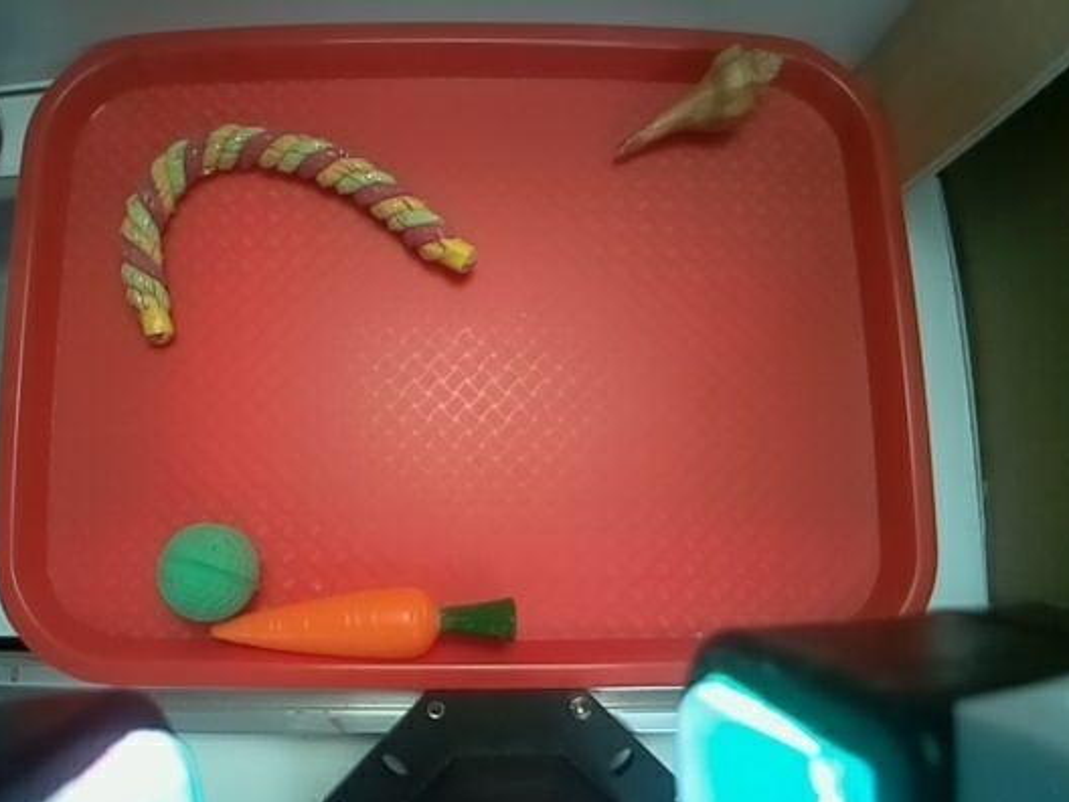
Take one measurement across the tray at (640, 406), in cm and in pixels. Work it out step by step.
True span ≈ 41.4 cm
Opposite edges: (5, 358), (918, 358)
Span in pixels = 918 - 5 = 913 px
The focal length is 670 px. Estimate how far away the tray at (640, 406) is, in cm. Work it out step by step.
Depth = focal length × true span / span in pixels = 670 × 41.4 / 913 = 30.4 cm
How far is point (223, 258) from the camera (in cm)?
30.3
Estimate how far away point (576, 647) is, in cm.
28.6
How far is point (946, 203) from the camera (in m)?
0.321
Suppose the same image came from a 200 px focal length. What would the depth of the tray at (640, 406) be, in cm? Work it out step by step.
Depth = focal length × true span / span in pixels = 200 × 41.4 / 913 = 9.1 cm
